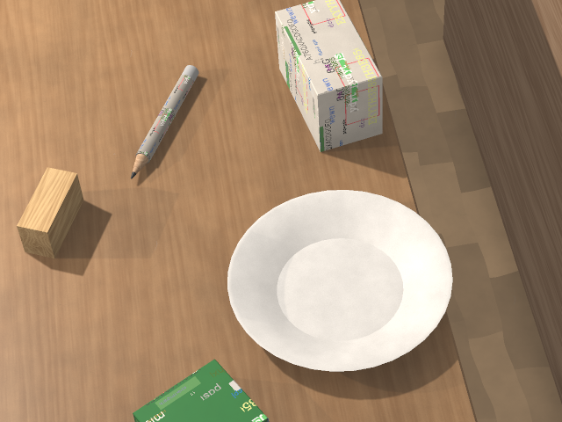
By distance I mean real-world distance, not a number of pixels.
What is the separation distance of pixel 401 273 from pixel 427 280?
26 mm

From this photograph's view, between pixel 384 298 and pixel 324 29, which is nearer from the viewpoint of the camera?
pixel 384 298

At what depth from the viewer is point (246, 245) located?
1269 mm

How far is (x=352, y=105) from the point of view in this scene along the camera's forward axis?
1.32m

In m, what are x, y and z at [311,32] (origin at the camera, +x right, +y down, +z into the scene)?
(0.028, -0.163, 1.347)

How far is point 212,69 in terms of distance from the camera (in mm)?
1431

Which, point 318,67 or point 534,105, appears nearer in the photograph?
point 318,67

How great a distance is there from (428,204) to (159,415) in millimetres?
1237

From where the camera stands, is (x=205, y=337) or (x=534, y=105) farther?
(x=534, y=105)

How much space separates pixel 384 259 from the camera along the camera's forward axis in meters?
1.27

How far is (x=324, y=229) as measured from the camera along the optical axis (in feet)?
4.23

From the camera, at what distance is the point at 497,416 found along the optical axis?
2.09 metres

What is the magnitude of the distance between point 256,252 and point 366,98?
17.6 centimetres

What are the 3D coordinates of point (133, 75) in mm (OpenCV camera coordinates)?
(-143, -132, 1432)

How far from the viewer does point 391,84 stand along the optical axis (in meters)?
2.51

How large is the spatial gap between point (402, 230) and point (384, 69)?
4.211 ft

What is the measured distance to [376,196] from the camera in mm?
1293
